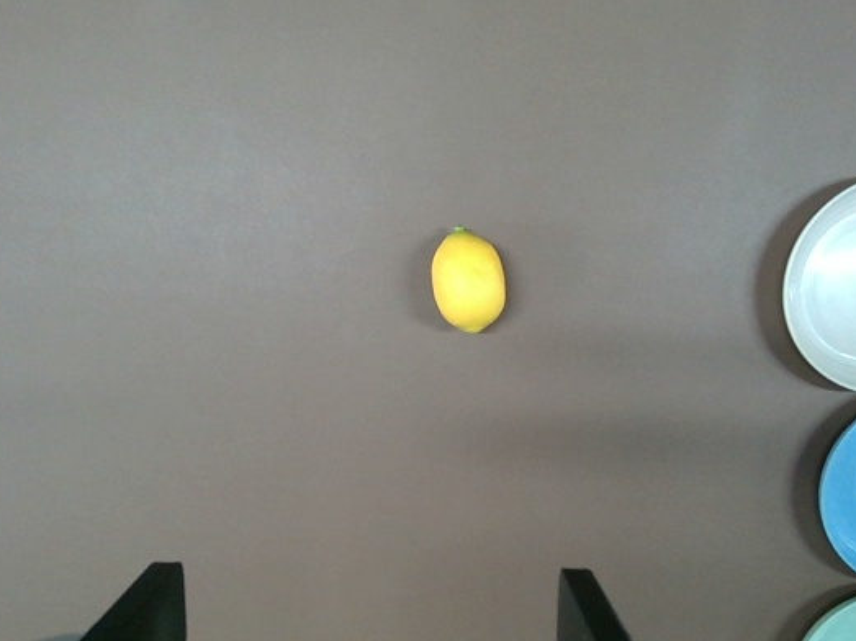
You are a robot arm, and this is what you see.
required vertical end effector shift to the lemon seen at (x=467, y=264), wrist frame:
up: 11cm
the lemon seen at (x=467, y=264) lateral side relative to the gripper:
right
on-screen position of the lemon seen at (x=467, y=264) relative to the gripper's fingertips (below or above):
above
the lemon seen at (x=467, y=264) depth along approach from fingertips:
38cm
